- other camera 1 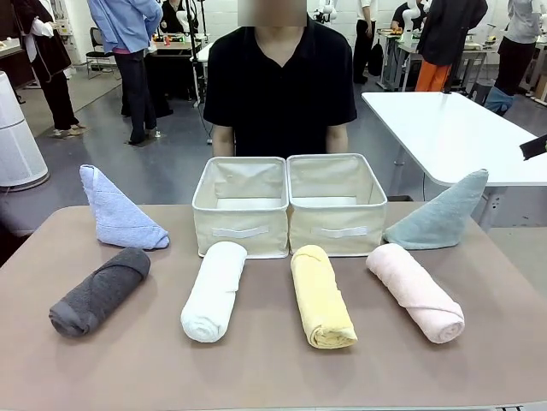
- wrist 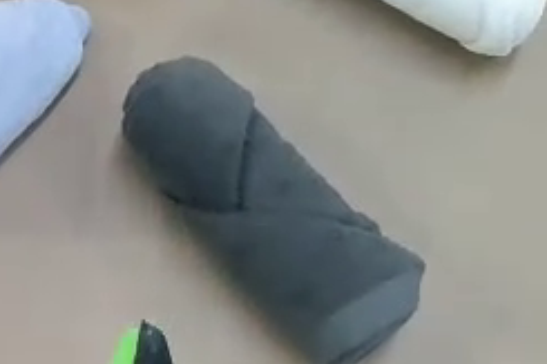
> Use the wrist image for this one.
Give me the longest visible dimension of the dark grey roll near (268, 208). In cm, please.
That's around 20.8cm.
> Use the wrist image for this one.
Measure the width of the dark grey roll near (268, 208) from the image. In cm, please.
7.3cm
